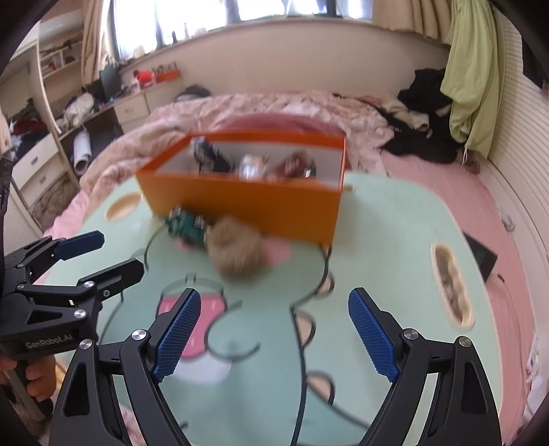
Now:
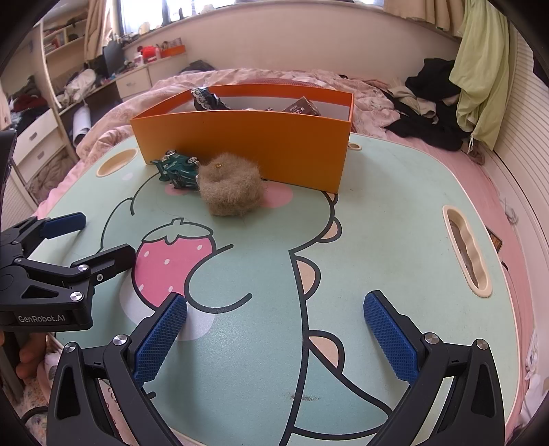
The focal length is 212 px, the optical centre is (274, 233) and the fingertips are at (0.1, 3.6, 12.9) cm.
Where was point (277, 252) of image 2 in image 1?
[279, 308]
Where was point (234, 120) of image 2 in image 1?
[235, 187]
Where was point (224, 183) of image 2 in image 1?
[231, 249]
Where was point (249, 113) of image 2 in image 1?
[248, 183]
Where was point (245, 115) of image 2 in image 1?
[244, 184]
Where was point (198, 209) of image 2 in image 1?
[208, 266]
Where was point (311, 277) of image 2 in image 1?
[308, 327]
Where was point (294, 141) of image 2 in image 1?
[291, 208]
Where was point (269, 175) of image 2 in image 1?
[269, 230]
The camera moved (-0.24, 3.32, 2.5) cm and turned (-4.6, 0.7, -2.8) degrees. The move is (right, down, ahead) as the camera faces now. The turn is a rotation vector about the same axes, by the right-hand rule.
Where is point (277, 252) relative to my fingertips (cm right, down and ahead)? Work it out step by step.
In image 1: (279, 308)
Lens distortion: too large to triangulate
Depth by eye ≈ 13.9 cm
Right of the camera = (x − centre x) × depth ÷ focal length = (277 − 274) × 13.9 ÷ 212 = 0.2 cm
Down from the camera = (y − centre y) × depth ÷ focal length = (252 − 233) × 13.9 ÷ 212 = 1.2 cm
Offset = (right, down, depth) − fingertips = (0.2, 1.2, 13.9) − (0.1, 3.6, 12.9) = (0.1, -2.4, 1.0) cm
Between the fingers? no
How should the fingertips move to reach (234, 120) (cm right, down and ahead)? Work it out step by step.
In image 1: (235, 187)
Lens distortion: too large to triangulate
Depth by eye ≈ 14.9 cm
Right of the camera ≈ -3.1 cm
Down from the camera ≈ -9.0 cm
Offset = (right, down, depth) − fingertips = (-3.1, -9.0, 14.9) − (0.1, 3.6, 12.9) = (-3.2, -12.6, 2.0) cm
Between the fingers? no
